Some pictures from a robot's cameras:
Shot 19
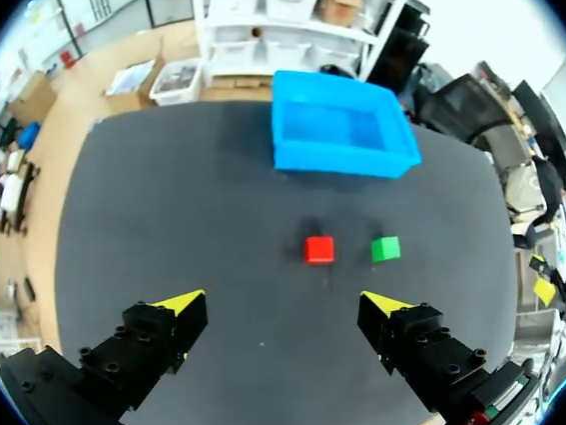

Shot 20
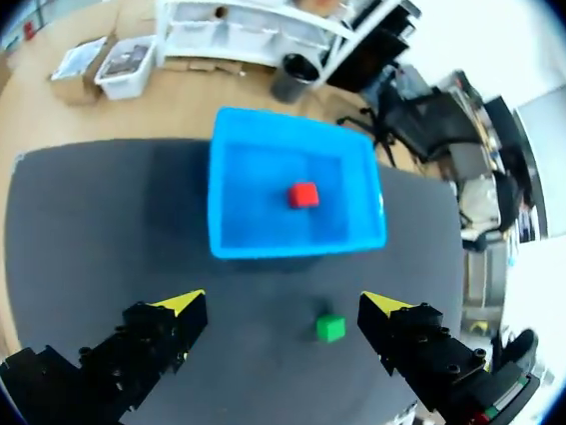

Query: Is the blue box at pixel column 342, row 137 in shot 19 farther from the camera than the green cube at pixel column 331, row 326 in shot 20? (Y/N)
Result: Y
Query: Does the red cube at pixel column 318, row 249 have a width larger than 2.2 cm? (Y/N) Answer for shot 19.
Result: Y
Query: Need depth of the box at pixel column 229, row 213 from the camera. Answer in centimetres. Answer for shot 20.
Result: 26.7 cm
